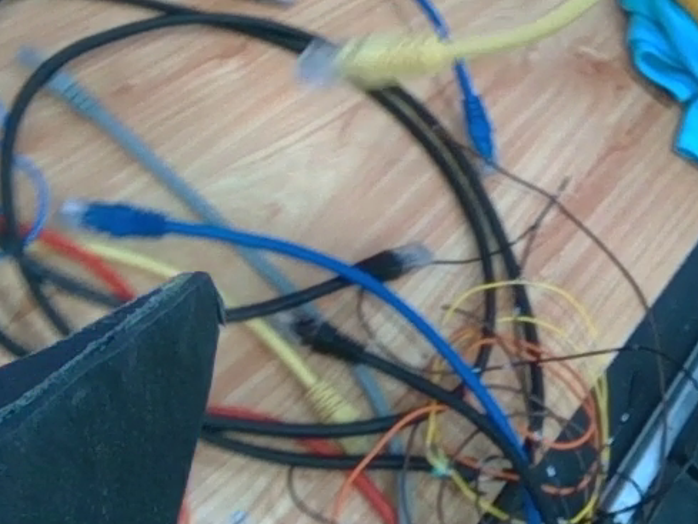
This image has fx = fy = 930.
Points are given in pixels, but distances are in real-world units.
Prompt: Compute the norm of the vector from the point at (227, 210) to the point at (604, 209).
Response: 21 centimeters

Prompt: Tell me how far into the scene the point at (504, 94) sits, measured from the camera.
Response: 53 centimeters

Prompt: Estimate the camera's range to the point at (537, 304).
Response: 47 centimeters

